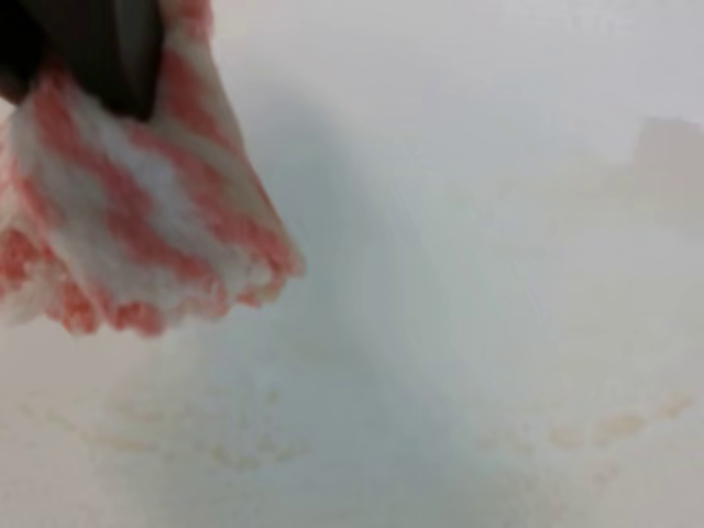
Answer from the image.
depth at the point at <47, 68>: 0.082 m
